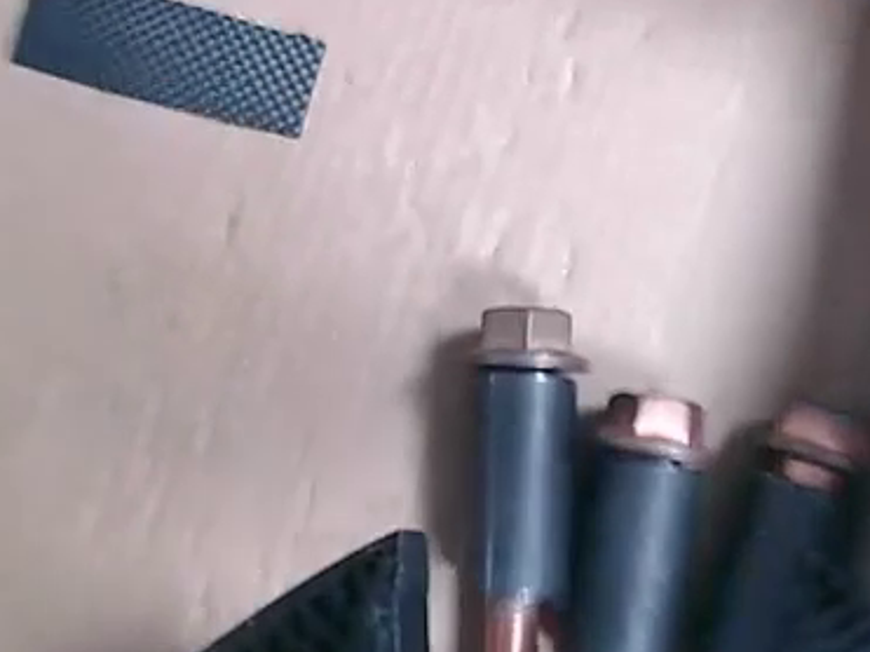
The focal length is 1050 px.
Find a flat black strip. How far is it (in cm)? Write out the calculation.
Location: (167, 50)
Edges: (21, 13), (312, 93)
Apparent span = sqrt((312 - 21)^2 + (93 - 13)^2) = 302 px
Actual span: about 4.9 cm
Depth = focal length * actual span / apparent span = 1050 * 4.9 / 302 = 17.0 cm
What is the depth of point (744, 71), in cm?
18.0
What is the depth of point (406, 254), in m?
0.18
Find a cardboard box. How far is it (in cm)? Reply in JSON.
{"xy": [80, 420], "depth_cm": 17.2}
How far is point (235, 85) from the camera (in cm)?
17.5
